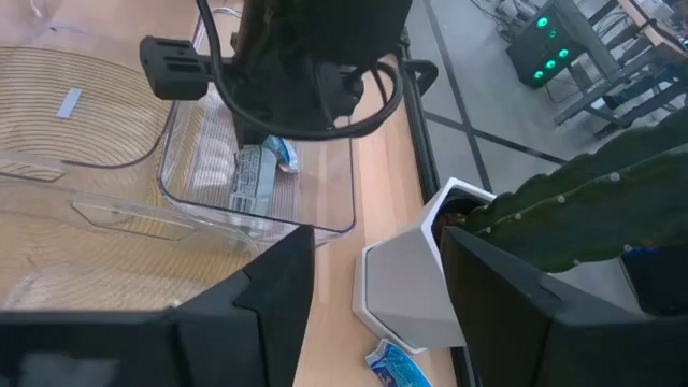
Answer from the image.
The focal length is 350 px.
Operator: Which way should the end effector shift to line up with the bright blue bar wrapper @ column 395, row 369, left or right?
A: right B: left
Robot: A: right
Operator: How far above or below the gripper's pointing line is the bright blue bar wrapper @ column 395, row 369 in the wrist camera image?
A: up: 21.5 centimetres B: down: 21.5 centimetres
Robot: B: down: 21.5 centimetres
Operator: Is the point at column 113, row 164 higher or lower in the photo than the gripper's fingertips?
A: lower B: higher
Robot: B: higher
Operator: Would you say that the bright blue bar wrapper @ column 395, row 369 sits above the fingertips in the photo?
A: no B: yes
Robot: A: no
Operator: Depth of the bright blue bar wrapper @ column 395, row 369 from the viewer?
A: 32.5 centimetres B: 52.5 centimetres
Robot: A: 32.5 centimetres
